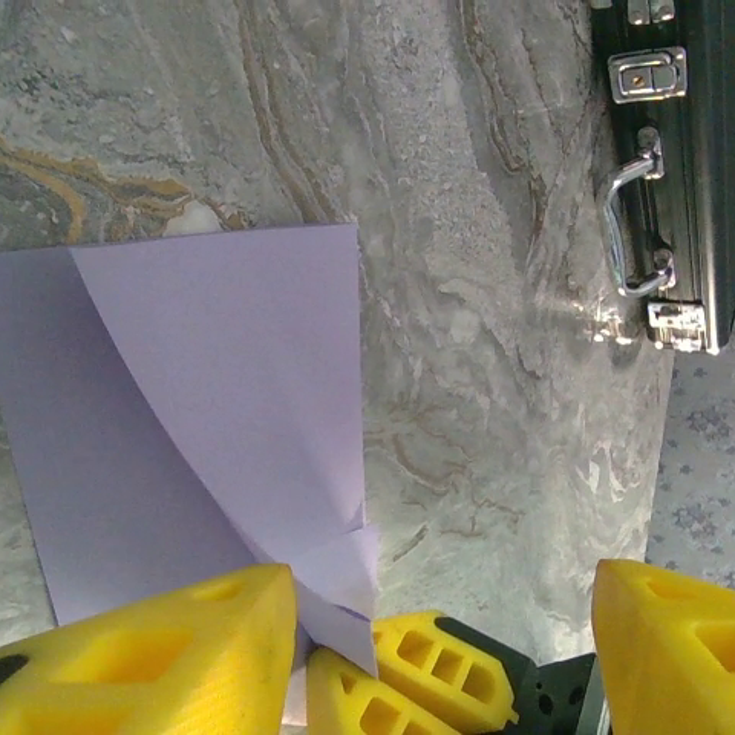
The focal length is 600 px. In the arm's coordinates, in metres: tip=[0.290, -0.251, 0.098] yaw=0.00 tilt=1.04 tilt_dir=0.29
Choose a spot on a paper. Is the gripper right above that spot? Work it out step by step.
Paper: at (178, 374)
Spot straight below the gripper: (127, 485)
Gap right in the picture ≈ 0.015 m
Gap up in the picture ≈ 0.024 m
Picture right, in the arm's axes = (cos(yaw), sin(yaw)) = (cos(0.00), sin(0.00)) = (1.000, 0.000)
Picture up, in the arm's axes = (-sin(yaw), cos(yaw)) = (0.000, 1.000)
Move = gap right × picture right + gap up × picture up = 0.015 × (1.000, 0.000) + 0.024 × (0.000, 1.000) = (0.015, 0.024) m
New position = tip + move = (0.290, -0.251) + (0.015, 0.024) = (0.305, -0.227) m
Distance to move = √(0.015² + 0.024²) = 0.028 m
Lined up (within 0.02 m)? 0.028 ≥ 0.02, so no
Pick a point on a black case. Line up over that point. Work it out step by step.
Black case: at (695, 213)
Spot straight below the gripper: (127, 485)
Gap right in the picture ≈ 0.356 m
Gap up in the picture ≈ 0.075 m
Picture right, in the arm's axes = (cos(yaw), sin(yaw)) = (cos(0.00), sin(0.00)) = (1.000, 0.000)
Picture up, in the arm's axes = (-sin(yaw), cos(yaw)) = (0.000, 1.000)
Move = gap right × picture right + gap up × picture up = 0.356 × (1.000, 0.000) + 0.075 × (0.000, 1.000) = (0.356, 0.075) m
New position = tip + move = (0.290, -0.251) + (0.356, 0.075) = (0.646, -0.176) m
Distance to move = √(0.356² + 0.075²) = 0.364 m
Lined up before the move (within 0.02 m)? 0.364 ≥ 0.02, so no
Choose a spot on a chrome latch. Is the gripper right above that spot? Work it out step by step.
Chrome latch: at (651, 75)
Spot straight below the gripper: (127, 485)
Gap right in the picture ≈ 0.286 m
Gap up in the picture ≈ 0.145 m
Picture right, in the arm's axes = (cos(yaw), sin(yaw)) = (cos(0.00), sin(0.00)) = (1.000, 0.000)
Picture up, in the arm's axes = (-sin(yaw), cos(yaw)) = (0.000, 1.000)
Move = gap right × picture right + gap up × picture up = 0.286 × (1.000, 0.000) + 0.145 × (0.000, 1.000) = (0.286, 0.145) m
New position = tip + move = (0.290, -0.251) + (0.286, 0.145) = (0.576, -0.106) m
Distance to move = √(0.286² + 0.145²) = 0.321 m
Lined up (within 0.02 m)? 0.321 ≥ 0.02, so no
